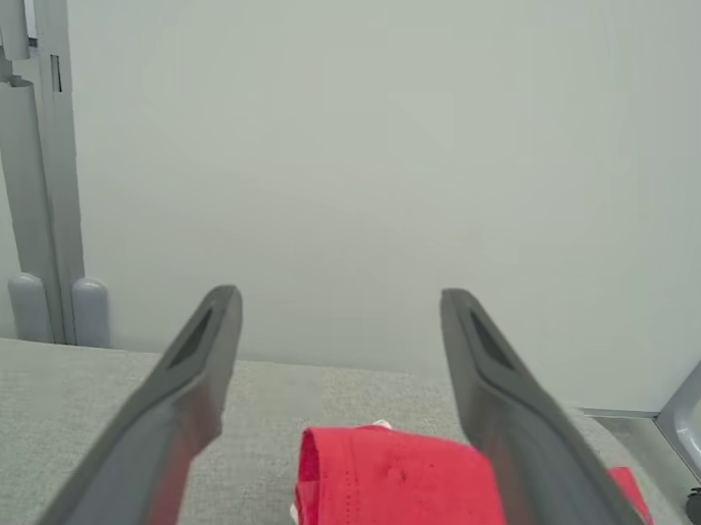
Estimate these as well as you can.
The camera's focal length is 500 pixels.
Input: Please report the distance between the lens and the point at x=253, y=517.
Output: 27 centimeters
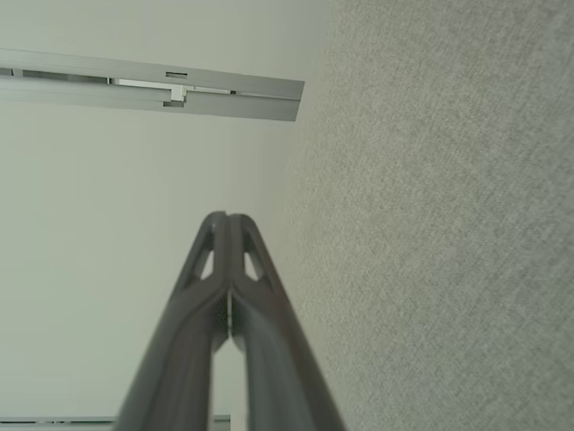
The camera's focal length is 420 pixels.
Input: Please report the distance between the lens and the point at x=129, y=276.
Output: 81 centimeters
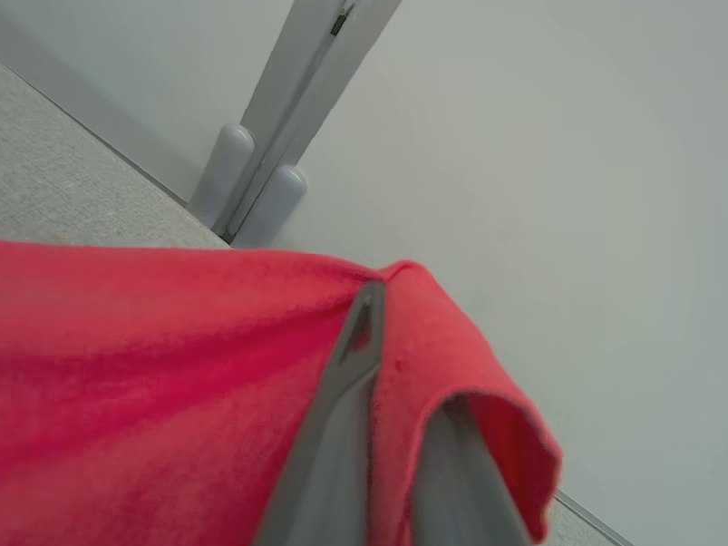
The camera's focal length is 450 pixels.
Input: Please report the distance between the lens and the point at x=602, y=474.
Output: 63 centimeters
